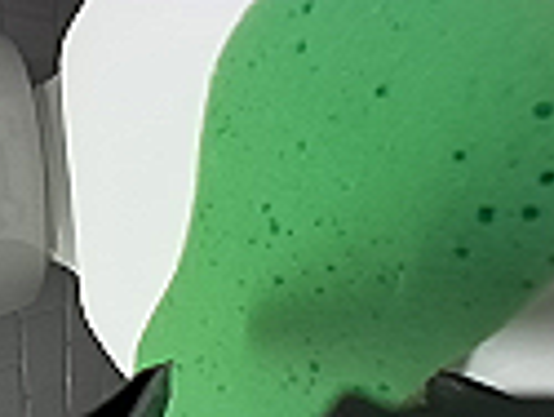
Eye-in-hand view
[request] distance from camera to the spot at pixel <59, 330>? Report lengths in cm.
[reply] approximately 68.0cm
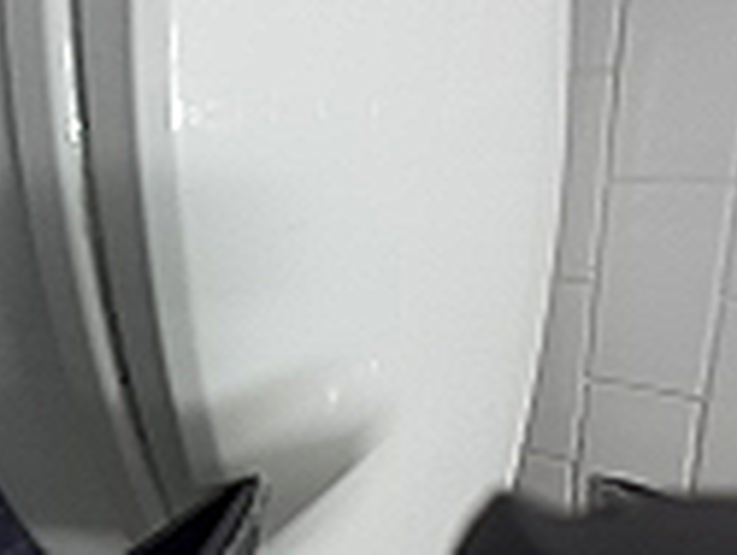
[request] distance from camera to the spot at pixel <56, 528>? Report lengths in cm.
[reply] approximately 14.5cm
